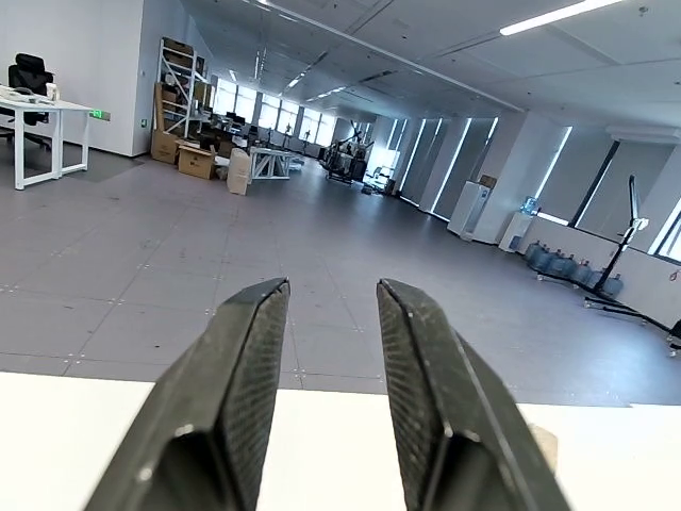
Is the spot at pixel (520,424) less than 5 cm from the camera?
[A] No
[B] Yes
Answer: A
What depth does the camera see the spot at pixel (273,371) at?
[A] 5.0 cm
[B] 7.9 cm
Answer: B
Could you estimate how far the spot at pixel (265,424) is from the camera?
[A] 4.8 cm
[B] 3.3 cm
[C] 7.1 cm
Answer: C
